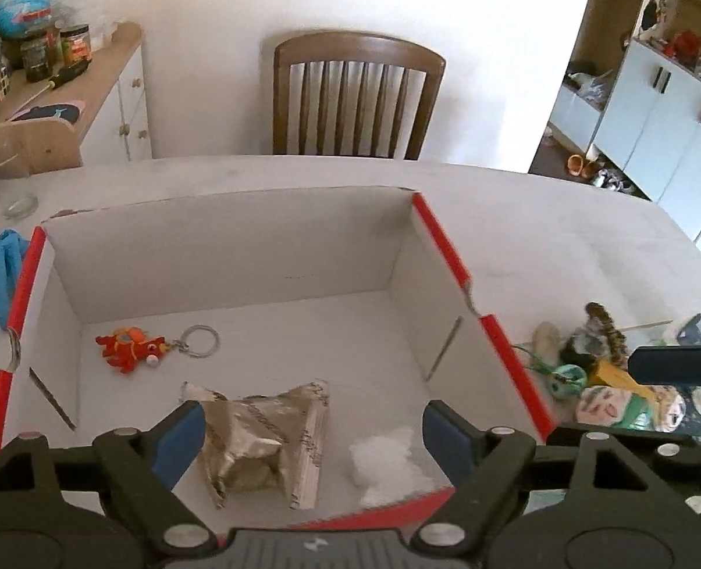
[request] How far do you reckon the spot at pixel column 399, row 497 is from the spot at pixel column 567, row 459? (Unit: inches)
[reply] 7.6 in
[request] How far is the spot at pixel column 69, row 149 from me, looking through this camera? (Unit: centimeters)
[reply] Maybe 46.3 cm.
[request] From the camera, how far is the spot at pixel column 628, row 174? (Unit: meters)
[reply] It's about 2.222 m away.
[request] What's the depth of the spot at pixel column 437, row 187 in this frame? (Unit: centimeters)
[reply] Somewhere near 53.8 cm.
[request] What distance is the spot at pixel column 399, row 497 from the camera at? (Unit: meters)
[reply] That's 0.249 m.
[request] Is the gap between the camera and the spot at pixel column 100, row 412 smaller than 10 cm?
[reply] no
